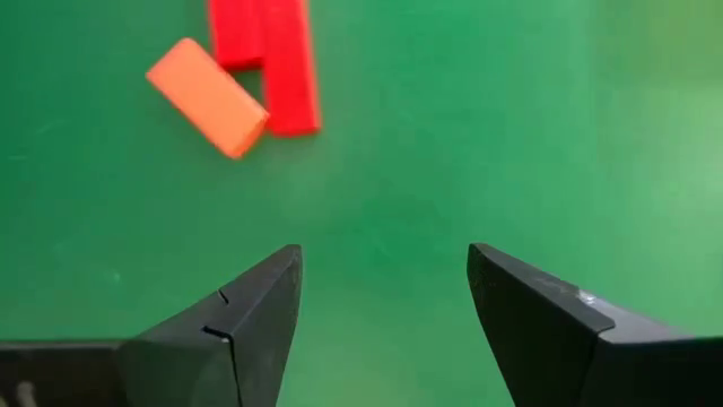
Q: Please determine how far apart the orange bar near (208, 96) and point (456, 269) are. No need to be exact.
A: ~177 mm
Q: Estimate the camera's range to point (693, 140). No need to be exact.
A: ~229 mm
Q: What's the z-distance of point (456, 269) from the camera? No need to be exact.
A: ~222 mm
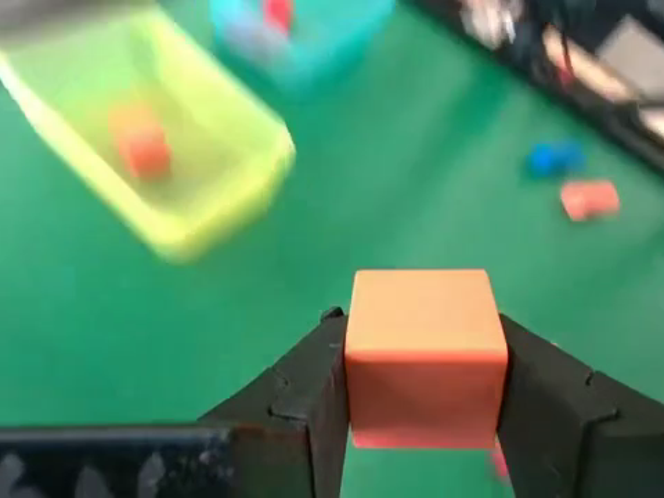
Q: Please determine how far apart the orange cube near (426, 353) and the teal bin near (305, 35) are. No need to be exact.
A: ~519 mm
Q: Estimate the camera's range to the teal bin near (305, 35). No need to be exact.
A: ~524 mm
Q: What's the z-distance of the orange cube near (426, 353) from the camera? No need to be exact.
A: ~81 mm
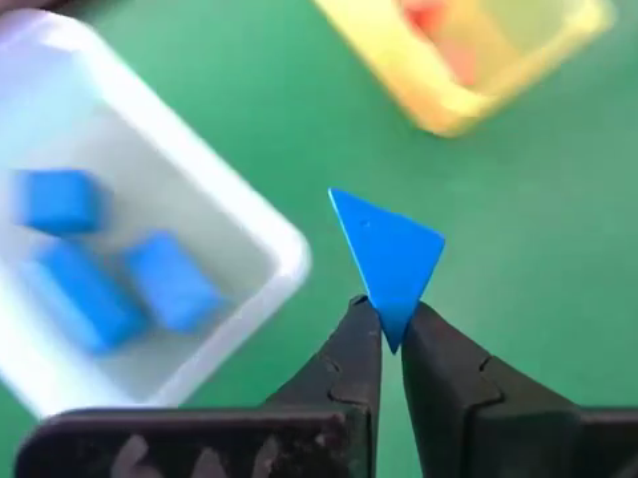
Q: Please determine how far apart point (400, 424) and point (177, 57) are. No need to be exact.
A: ~277 mm
Q: Estimate the camera's range to point (35, 61). No need to be exact.
A: ~240 mm
Q: What's the z-distance of point (400, 424) from the camera? No need to be exact.
A: ~241 mm
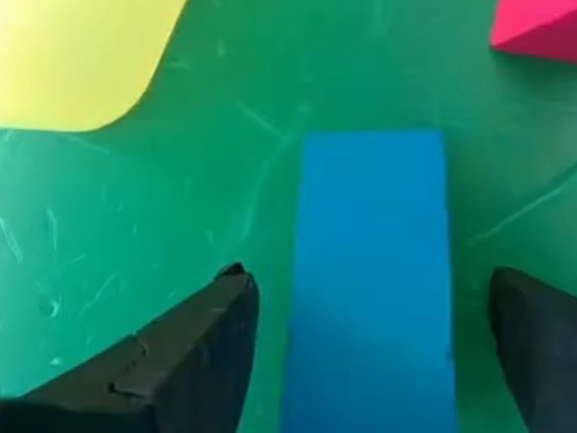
Q: Please determine how far apart the blue bar block near (368, 299) and point (53, 150) are. No need to be exact.
A: ~85 mm
Q: Estimate the camera's range to the blue bar block near (368, 299). No need to be exact.
A: ~93 mm
Q: What's the z-distance of point (267, 430) from the camera? No need to be exact.
A: ~118 mm
